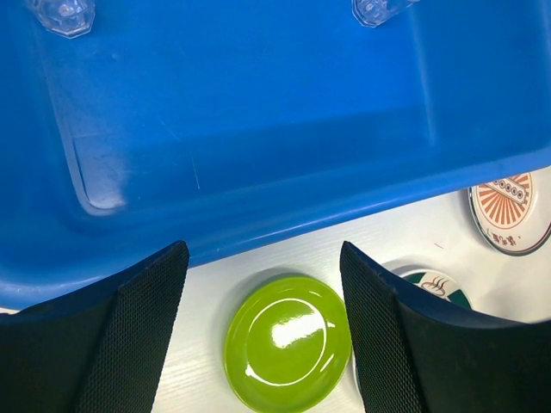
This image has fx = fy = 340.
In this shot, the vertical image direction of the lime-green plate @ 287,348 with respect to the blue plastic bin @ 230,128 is down.
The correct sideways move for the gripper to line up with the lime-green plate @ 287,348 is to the right.
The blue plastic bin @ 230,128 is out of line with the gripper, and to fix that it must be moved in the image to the right.
